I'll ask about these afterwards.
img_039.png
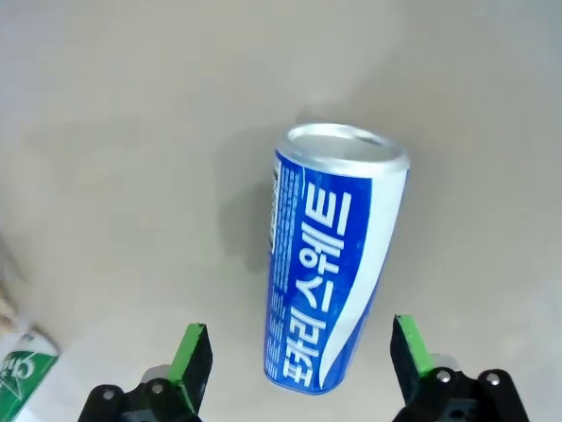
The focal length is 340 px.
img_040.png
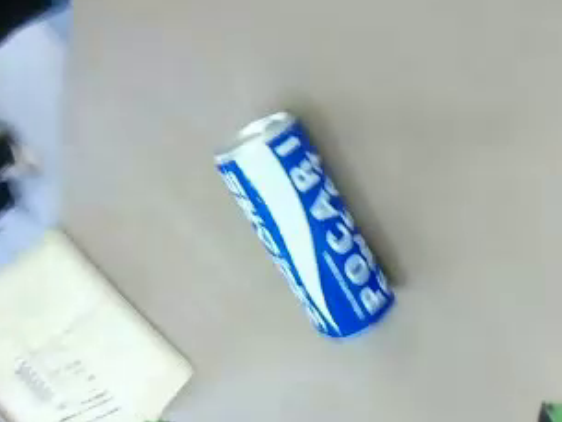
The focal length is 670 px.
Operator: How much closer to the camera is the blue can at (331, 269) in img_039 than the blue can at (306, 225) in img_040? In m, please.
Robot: 0.235m
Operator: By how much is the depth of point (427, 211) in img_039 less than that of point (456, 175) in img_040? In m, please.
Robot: 0.160m
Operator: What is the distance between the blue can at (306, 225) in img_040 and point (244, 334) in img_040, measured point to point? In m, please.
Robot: 0.277m
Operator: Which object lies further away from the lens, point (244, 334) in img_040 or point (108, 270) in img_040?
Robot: Point (108, 270) in img_040
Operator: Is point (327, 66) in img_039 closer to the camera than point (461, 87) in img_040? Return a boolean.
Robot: True
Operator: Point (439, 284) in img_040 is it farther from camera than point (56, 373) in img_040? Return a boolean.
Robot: False
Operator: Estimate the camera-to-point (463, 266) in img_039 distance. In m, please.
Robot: 0.171m
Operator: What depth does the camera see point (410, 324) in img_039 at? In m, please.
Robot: 0.118m
